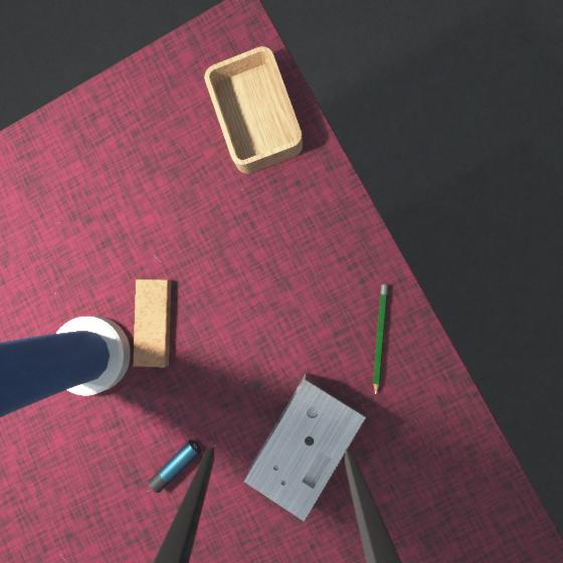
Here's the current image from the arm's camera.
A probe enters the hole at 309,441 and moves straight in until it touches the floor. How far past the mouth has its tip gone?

About 1.6cm.

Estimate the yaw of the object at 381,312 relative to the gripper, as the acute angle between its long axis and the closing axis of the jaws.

About 85 deg.

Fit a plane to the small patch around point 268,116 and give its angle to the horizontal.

About 0 deg.

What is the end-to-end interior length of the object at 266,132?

About 11.0cm.

